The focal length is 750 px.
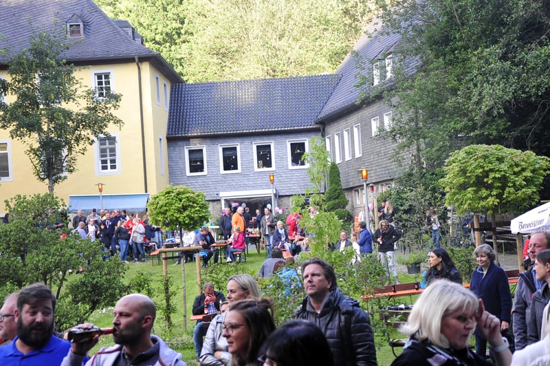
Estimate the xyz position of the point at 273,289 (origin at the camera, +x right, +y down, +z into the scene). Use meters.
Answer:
(-0.01, 1.39, 9.78)

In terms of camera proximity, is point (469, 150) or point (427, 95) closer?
point (469, 150)

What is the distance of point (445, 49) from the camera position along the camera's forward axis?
25.5 meters

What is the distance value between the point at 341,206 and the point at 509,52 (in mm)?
17168

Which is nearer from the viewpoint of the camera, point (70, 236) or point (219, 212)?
point (70, 236)

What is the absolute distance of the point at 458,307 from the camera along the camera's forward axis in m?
3.77

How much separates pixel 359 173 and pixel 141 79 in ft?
40.5

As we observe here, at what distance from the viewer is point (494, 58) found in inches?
874

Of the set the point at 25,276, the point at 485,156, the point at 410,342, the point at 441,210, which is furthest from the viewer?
the point at 441,210

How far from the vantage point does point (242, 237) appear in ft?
87.9

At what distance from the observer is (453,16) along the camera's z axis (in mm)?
24969

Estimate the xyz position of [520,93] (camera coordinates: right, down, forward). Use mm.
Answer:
(7101, -2579, 21594)

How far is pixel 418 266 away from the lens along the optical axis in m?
20.0

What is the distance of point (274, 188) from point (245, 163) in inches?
91.2

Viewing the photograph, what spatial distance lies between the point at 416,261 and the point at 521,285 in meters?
12.6

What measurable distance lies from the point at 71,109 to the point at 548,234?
110 ft

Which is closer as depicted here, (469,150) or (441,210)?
(469,150)

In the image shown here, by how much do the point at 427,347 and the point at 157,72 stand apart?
38.3 metres

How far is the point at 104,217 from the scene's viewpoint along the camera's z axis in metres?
30.8

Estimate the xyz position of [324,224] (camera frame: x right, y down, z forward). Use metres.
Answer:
(0.69, 0.57, 10.27)

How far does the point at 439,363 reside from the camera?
3.65m

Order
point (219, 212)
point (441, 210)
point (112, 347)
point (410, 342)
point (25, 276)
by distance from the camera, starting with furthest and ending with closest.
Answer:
point (219, 212) > point (441, 210) > point (25, 276) > point (112, 347) > point (410, 342)

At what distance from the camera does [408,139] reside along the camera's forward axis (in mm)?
26812
